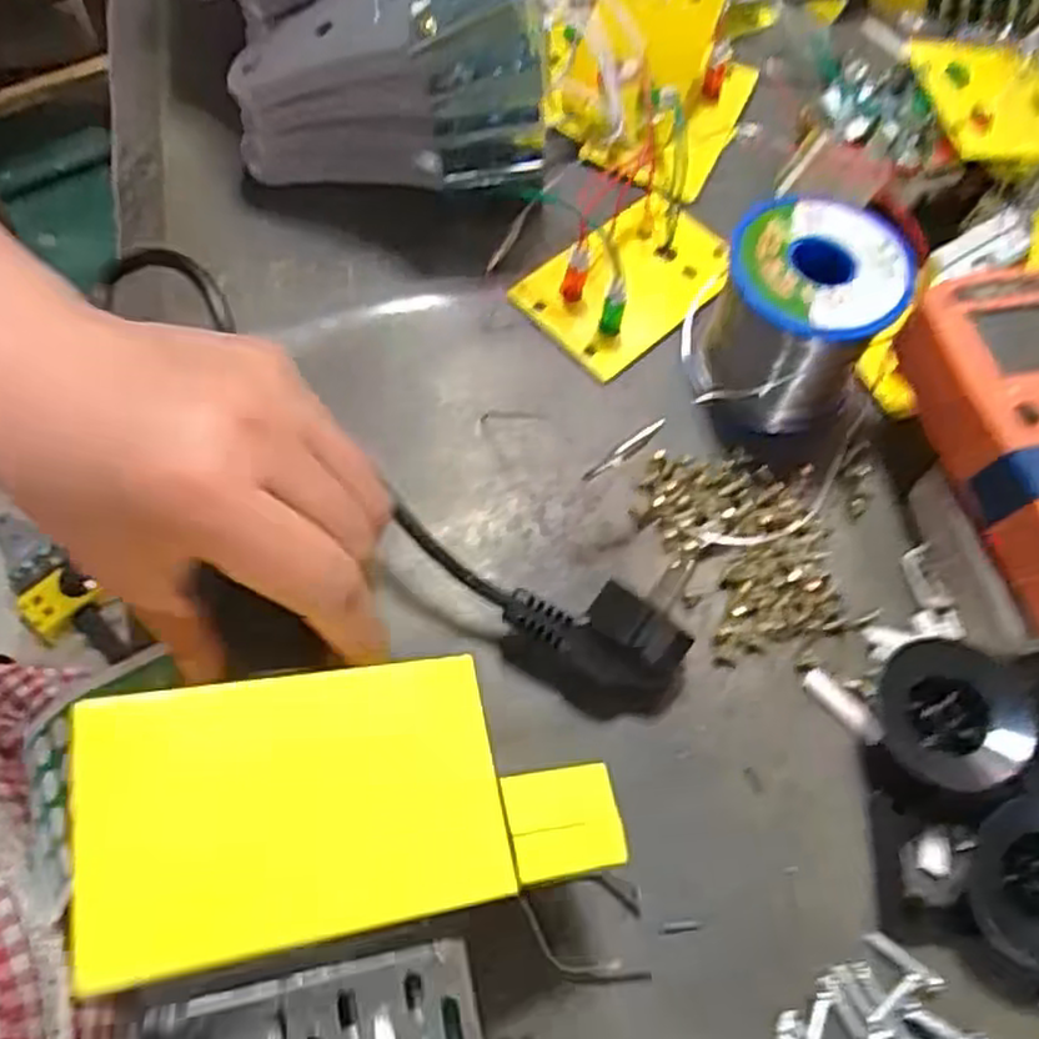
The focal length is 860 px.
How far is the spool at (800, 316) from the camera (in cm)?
33.4
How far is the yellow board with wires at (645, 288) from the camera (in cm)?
36.8
